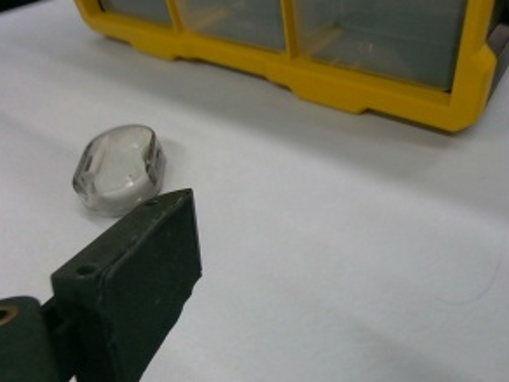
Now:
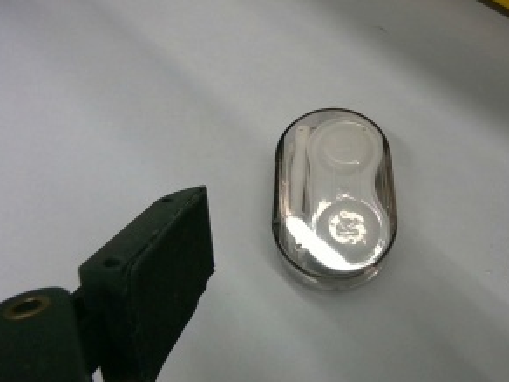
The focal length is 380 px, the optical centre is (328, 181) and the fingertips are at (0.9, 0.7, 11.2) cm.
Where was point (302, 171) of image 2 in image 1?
[100, 156]
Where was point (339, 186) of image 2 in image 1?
[122, 159]
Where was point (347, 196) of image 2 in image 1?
[126, 162]
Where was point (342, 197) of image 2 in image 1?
[122, 164]
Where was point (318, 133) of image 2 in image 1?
[114, 137]
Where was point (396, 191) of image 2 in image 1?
[173, 167]
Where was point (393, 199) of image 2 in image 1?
[156, 161]
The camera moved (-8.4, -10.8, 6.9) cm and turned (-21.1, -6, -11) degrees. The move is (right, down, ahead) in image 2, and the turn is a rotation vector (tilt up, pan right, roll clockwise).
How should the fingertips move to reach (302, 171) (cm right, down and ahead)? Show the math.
Same point in image 1: (100, 156)
Lens distortion: small
With the camera's turn undone = (100, 156) rotated by (21.1, 6, 11) degrees = (151, -33)
Parallax in y = -33 - 171 = -204 px
Pixels from centre = -33 - 181 = -214 px
Depth = (focal length * move down - pixels from centre * move ahead) / parallax = (380 * (-10.8) - (-214) * 6.9) / (-204) = (-4104 - (-1476.6)) / (-204) = -2627.4 / (-204) = 12.9 cm
Right of the camera = (x - centre x) * depth / focal length = (302 - 328) * 12.9 / 380 = -0.9 cm
Down from the camera = (y - centre y) * depth / focal length = (171 - 181) * 12.9 / 380 = -0.3 cm
Offset = (right, down, depth) - fingertips = (-0.9, -0.3, 12.9) - (0.9, 0.7, 11.2) = (-1.8, -1.0, 1.7) cm
Between the fingers? no
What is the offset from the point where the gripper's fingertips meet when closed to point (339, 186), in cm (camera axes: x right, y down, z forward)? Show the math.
Same point in image 1: (122, 159)
Lens distortion: small
With the camera's turn undone = (122, 159) rotated by (21.1, 6, 11) degrees = (174, -25)
Parallax in y = -25 - 186 = -211 px
Pixels from centre = -25 - 181 = -206 px
Depth = (focal length * move down - pixels from centre * move ahead) / parallax = (380 * (-10.8) - (-206) * 6.9) / (-211) = (-4104 - (-1421.4)) / (-211) = -2682.6 / (-211) = 12.7 cm
Right of the camera = (x - centre x) * depth / focal length = (339 - 328) * 12.7 / 380 = 0.4 cm
Down from the camera = (y - centre y) * depth / focal length = (186 - 181) * 12.7 / 380 = 0.2 cm
Offset = (right, down, depth) - fingertips = (0.4, 0.2, 12.7) - (0.9, 0.7, 11.2) = (-0.5, -0.5, 1.5) cm
Between the fingers? no
